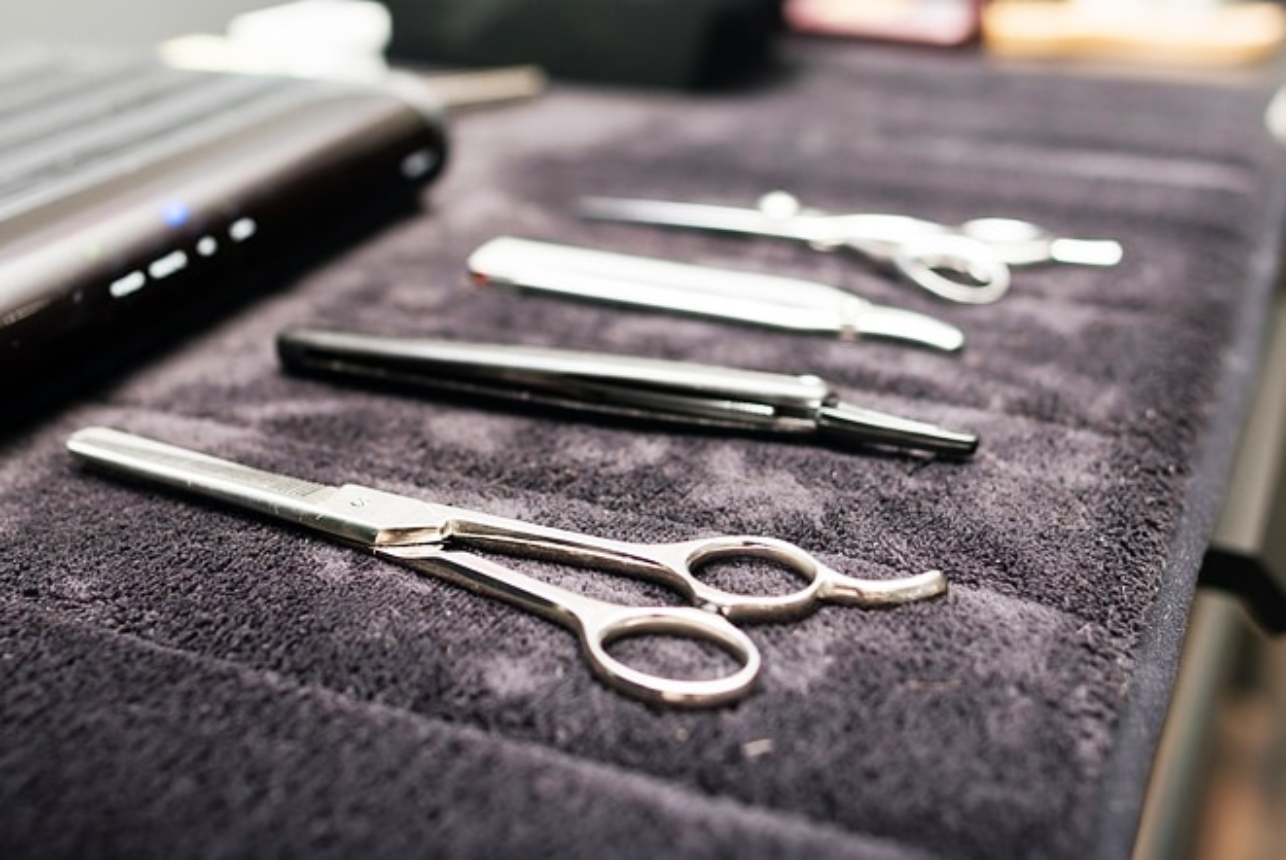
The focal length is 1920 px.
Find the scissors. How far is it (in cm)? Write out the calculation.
Location: (504, 536)
Endpoints: (69, 442), (940, 590)
Size in pixels = √((940 − 69)² + (590 − 442)²) = 883 px
Real size ≈ 16.5 cm
Depth = focal length × real size ÷ size in pixels = 1920 × 16.5 ÷ 883 = 35.9 cm
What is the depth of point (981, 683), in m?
0.330
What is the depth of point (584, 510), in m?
0.380
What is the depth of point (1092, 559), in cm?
36.5
